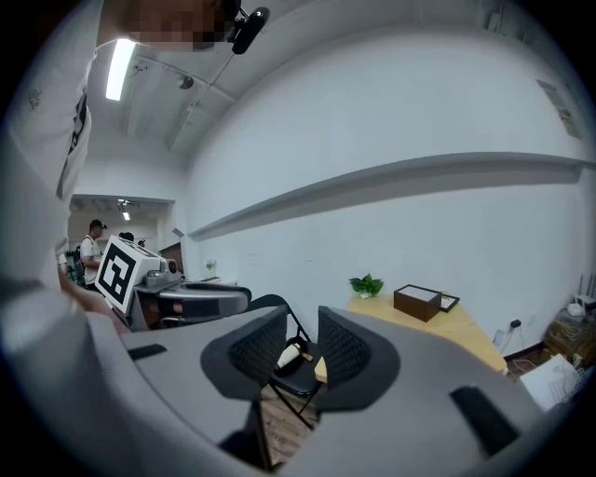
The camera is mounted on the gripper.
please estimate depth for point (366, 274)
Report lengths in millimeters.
about 856mm
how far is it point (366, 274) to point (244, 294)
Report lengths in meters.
about 0.878m
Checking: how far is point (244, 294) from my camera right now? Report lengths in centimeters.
about 15.9cm
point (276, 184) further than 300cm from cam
no
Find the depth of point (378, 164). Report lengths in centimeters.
about 65.7cm
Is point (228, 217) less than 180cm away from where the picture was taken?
yes
